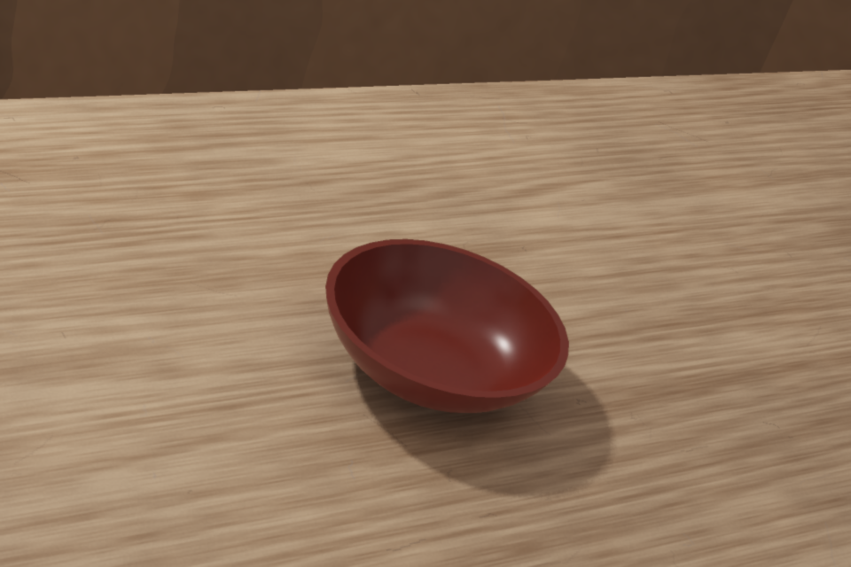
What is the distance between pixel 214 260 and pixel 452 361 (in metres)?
0.091

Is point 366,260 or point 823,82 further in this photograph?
point 823,82

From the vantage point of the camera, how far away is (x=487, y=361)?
2.070ft

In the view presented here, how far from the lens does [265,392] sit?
590mm

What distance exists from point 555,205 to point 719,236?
0.072m

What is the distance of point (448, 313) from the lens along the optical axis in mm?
644

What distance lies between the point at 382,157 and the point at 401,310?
11.0 centimetres

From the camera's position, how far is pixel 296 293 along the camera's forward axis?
63.9 cm

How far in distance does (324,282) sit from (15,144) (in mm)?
123

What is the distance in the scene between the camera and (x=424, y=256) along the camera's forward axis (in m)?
0.644

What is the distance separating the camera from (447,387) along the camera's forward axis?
0.579 meters

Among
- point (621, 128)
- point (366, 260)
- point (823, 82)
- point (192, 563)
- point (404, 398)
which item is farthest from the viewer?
point (823, 82)

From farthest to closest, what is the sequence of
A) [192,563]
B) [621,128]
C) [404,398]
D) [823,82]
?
[823,82], [621,128], [404,398], [192,563]

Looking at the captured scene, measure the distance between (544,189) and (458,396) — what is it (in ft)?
0.612

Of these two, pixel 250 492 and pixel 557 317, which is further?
pixel 557 317

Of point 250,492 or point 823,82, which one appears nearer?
point 250,492

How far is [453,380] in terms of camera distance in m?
0.617

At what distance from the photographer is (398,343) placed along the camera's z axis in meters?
0.625

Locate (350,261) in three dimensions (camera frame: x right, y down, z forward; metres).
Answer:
(-0.025, -0.007, 0.623)

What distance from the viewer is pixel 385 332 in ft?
2.060

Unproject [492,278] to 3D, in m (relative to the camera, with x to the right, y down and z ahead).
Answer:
(0.023, -0.002, 0.644)

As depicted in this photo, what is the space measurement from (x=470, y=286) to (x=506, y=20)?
40.3 cm

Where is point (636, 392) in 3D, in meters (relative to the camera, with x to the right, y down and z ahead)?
(0.074, 0.039, 0.648)
